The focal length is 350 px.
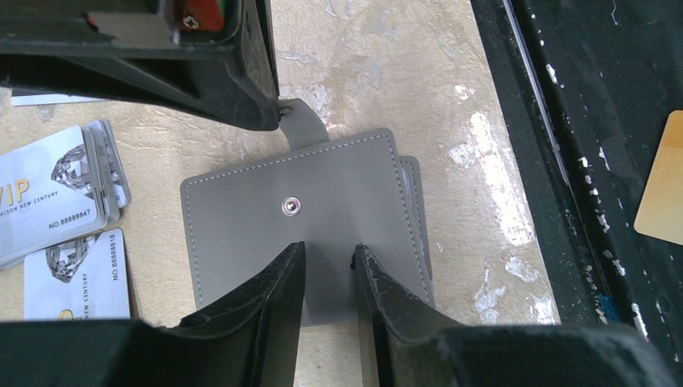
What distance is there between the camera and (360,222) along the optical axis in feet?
0.502

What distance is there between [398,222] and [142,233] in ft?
0.448

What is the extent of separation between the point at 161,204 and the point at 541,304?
0.192 meters

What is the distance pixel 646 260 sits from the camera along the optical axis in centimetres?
14.1

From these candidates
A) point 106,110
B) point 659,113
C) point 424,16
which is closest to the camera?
point 659,113

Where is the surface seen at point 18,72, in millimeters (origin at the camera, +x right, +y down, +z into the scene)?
(-79, -30, 83)

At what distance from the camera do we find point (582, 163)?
0.496 ft

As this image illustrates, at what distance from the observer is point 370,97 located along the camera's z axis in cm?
17.4

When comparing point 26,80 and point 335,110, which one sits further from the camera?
point 335,110

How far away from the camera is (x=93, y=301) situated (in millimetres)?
176

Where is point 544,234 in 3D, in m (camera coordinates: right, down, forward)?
(0.089, 0.017, 0.154)

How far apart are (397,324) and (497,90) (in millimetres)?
137

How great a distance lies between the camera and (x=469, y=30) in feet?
0.561

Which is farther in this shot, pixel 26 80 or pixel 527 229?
pixel 527 229

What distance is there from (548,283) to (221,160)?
0.168m

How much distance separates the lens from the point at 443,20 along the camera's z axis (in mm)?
174

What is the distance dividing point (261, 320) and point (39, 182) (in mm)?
183

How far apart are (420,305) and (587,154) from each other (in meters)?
0.120

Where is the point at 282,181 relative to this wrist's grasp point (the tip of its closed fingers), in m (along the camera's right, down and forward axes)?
(-0.022, -0.031, 0.011)

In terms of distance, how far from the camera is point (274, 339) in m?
0.076

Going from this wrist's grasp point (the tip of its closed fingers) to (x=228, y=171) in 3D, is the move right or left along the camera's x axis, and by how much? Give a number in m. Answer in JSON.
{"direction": "left", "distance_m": 0.048}

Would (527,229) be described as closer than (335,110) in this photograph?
Yes

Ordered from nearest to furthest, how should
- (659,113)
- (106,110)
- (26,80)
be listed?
(26,80)
(659,113)
(106,110)

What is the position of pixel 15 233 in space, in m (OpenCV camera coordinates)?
(-0.174, 0.019, 0.180)

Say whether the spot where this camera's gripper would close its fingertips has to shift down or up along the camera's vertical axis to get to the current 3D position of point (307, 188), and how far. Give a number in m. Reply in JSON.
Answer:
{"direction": "up", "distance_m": 0.028}

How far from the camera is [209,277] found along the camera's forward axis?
0.519 ft

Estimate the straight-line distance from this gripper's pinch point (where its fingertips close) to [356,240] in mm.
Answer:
14
